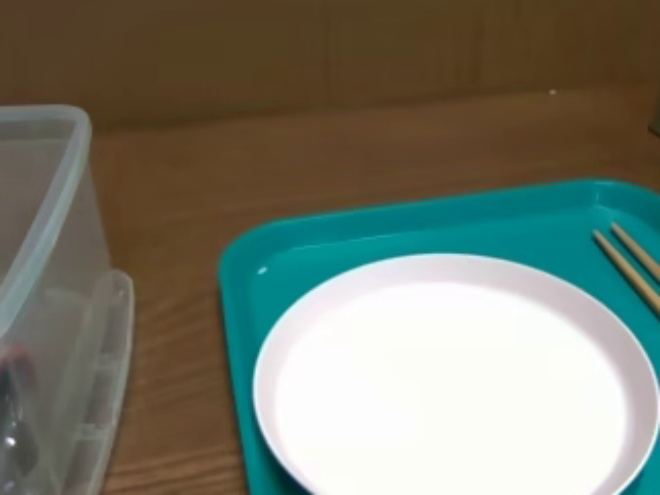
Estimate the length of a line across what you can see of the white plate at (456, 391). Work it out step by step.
Real size ≈ 18.1 cm
Edge pixels: (258, 418), (654, 376)
Size in the image = √((654 - 258)² + (418 - 376)²) = 398 px
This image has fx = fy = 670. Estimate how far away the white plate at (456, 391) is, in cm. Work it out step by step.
Depth = focal length · real size / size in the image = 670 · 18.1 / 398 = 30.5 cm
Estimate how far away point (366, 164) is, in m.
0.519
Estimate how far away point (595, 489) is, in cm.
27.6
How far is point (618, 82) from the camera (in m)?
0.680
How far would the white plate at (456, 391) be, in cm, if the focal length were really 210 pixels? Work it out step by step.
Depth = focal length · real size / size in the image = 210 · 18.1 / 398 = 9.6 cm
